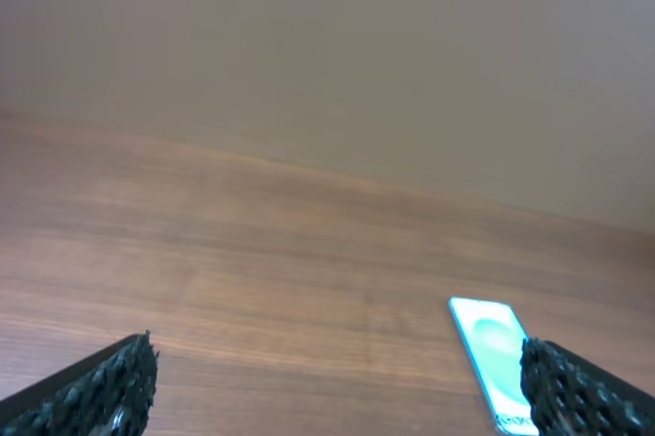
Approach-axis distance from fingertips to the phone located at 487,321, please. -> 23.2 centimetres from the fingertips.
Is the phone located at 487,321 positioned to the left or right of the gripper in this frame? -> That's right.
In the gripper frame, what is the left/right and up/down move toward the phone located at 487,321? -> It's 13.8 centimetres to the right and 18.8 centimetres down.
